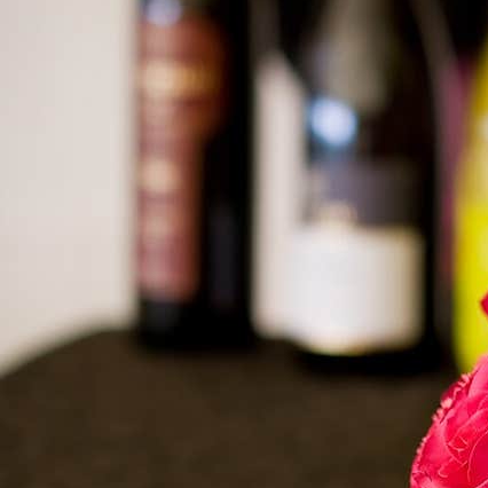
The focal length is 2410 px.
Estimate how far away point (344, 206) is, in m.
1.210
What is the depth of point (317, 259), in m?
1.215
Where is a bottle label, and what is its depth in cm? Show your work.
Pixel: (174, 147)
Endpoints: (164, 297), (187, 16)
Apparent size = √((187 − 164)² + (297 − 16)²) = 282 px
True size ≈ 15.0 cm
Distance = focal length × true size ÷ apparent size = 2410 × 15.0 ÷ 282 = 128.2 cm
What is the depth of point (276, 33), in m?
1.607
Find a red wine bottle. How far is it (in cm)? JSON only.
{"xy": [370, 115], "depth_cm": 124.6}
